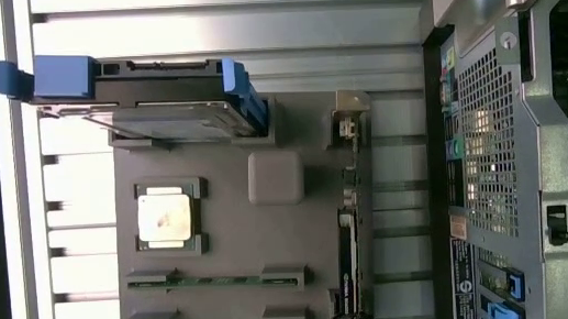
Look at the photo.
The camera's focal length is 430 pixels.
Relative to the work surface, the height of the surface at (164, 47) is 0.0 cm.
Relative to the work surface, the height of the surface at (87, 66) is 15.7 cm.
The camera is 36.8 cm above the work surface.
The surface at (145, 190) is 1.7 cm above the work surface.
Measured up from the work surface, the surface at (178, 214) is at 1.9 cm.
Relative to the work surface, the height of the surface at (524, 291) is 13.5 cm.
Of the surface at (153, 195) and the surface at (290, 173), the surface at (290, 173) is higher.
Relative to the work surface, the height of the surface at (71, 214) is 0.0 cm.
